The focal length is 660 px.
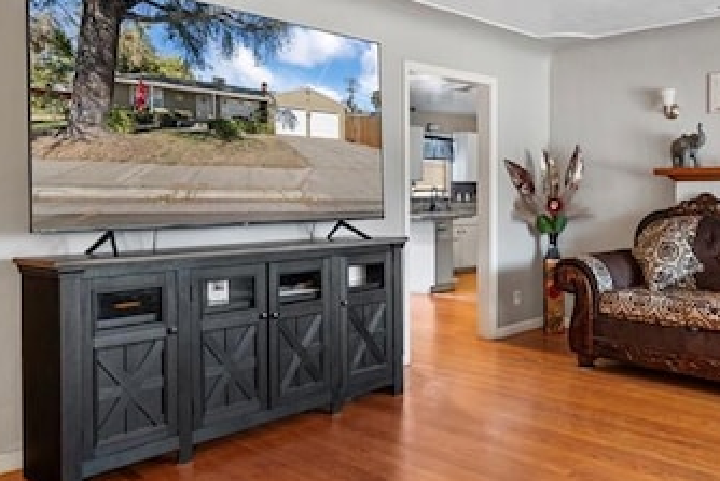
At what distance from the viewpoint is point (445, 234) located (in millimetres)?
7680

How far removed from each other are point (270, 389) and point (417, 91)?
5410 millimetres

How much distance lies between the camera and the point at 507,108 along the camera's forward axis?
521 centimetres

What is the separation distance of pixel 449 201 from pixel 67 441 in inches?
271

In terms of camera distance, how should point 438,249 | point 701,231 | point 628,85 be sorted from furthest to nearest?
point 438,249 > point 628,85 > point 701,231

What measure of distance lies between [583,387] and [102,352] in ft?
8.37

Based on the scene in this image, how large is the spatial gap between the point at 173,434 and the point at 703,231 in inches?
136

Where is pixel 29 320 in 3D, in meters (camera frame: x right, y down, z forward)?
(-1.27, 0.31, 2.89)

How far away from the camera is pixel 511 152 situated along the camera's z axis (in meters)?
5.28

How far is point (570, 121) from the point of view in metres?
5.39

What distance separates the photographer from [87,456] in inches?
107

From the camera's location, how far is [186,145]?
3.19m

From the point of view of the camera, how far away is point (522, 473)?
2622mm

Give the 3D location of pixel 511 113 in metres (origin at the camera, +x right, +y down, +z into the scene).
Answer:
(1.25, -1.04, 5.25)

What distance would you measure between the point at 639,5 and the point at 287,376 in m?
3.06

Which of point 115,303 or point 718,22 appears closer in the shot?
point 115,303

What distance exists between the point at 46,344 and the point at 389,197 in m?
2.23

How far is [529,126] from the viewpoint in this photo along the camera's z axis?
542cm

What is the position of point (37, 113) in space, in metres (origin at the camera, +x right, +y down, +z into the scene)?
(-1.21, -0.49, 2.80)

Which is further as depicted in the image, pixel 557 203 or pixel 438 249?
pixel 438 249

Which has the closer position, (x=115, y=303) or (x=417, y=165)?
(x=115, y=303)

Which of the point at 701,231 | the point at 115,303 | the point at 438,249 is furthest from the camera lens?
the point at 438,249

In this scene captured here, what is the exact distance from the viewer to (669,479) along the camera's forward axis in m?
2.46
